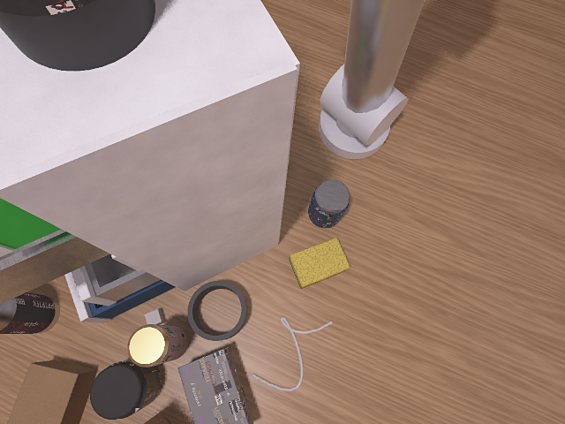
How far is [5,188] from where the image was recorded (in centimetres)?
19.6

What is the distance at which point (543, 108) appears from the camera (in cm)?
78.1

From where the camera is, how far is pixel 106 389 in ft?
1.64

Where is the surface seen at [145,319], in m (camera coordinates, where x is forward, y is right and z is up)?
(0.623, -0.228, -0.178)

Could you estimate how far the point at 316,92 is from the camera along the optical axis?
77.3 cm

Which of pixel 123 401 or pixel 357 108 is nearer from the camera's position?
pixel 123 401

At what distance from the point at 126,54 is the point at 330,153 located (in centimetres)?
54.1

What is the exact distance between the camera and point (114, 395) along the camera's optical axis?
49.9 cm

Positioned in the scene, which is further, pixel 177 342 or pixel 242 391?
pixel 242 391

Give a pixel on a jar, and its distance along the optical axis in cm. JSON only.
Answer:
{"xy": [328, 203], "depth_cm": 59.6}

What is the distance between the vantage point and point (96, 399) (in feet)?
1.63

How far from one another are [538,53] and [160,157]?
3.031 ft

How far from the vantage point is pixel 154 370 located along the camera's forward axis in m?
0.57

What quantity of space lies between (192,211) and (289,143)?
109 mm

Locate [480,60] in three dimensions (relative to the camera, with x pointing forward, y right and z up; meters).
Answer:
(0.813, 0.430, 0.328)

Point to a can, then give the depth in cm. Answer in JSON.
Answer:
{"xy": [156, 344], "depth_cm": 48.7}

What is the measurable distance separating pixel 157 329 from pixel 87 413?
0.22 metres

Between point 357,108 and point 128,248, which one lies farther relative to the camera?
point 357,108

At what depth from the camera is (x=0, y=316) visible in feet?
1.60
